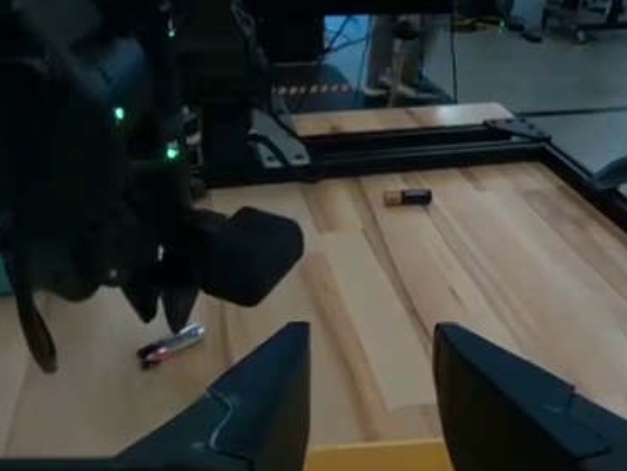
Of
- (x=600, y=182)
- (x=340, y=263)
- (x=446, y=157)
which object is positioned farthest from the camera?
(x=446, y=157)

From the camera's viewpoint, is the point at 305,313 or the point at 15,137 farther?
the point at 305,313

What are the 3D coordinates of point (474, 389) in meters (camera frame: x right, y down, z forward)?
(0.024, 0.023, 0.082)

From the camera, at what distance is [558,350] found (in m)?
0.39

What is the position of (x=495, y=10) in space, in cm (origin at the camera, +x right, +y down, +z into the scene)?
(151.5, -187.0, 458.6)

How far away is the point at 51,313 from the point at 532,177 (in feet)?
1.65

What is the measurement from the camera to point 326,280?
455 mm

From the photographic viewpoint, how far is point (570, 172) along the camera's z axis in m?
0.60

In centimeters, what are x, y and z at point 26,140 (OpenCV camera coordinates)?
(-10.3, -3.4, 19.7)

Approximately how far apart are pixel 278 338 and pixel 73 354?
0.33 meters

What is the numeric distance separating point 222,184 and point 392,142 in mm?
212

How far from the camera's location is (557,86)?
340.9 cm

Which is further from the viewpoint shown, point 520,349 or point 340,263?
point 340,263

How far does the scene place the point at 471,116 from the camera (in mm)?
726

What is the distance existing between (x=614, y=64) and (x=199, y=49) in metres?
4.07

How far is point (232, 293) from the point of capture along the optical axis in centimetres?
27.9

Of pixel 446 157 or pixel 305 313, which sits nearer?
pixel 305 313

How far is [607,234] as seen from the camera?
51.9 cm

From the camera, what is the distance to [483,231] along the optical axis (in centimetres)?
52.1

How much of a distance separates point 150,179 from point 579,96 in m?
3.52

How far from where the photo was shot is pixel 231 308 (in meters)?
0.42

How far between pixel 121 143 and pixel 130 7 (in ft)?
0.20

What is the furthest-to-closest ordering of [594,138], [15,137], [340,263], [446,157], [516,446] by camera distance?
1. [594,138]
2. [446,157]
3. [340,263]
4. [15,137]
5. [516,446]
